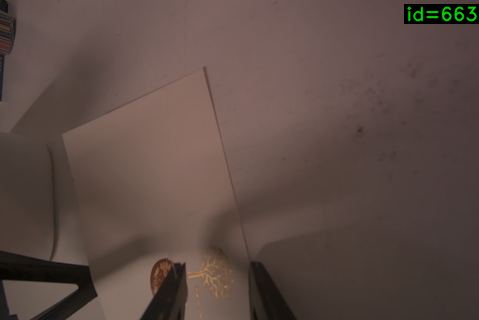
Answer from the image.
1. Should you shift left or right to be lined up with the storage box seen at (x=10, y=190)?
Left
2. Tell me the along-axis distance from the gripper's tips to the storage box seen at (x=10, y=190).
9.1 centimetres
